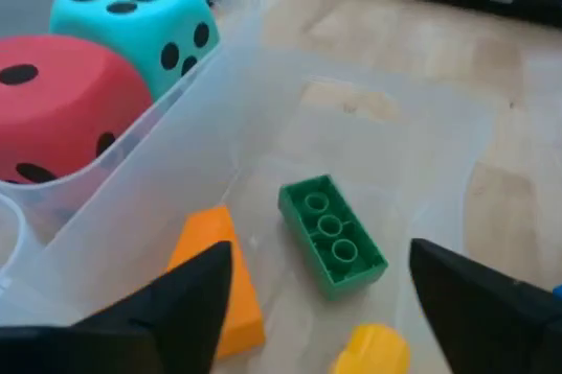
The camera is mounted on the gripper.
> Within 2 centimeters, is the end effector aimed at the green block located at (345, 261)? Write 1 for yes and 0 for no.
0
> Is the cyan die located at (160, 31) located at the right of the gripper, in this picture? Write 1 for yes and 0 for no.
0
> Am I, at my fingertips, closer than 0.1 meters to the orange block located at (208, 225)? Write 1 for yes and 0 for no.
1
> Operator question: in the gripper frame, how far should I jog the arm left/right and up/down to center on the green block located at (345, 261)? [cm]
It's 1.9 centimeters right and 3.4 centimeters down in the gripper's frame.
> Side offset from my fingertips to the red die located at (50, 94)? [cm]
Just about 11.4 centimeters left.
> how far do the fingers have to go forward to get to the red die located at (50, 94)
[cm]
5.6 centimeters in the pointing direction.
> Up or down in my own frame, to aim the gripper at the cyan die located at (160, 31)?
In the gripper frame, the vertical direction toward the cyan die located at (160, 31) is up.
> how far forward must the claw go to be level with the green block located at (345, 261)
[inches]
1.9 inches forward.
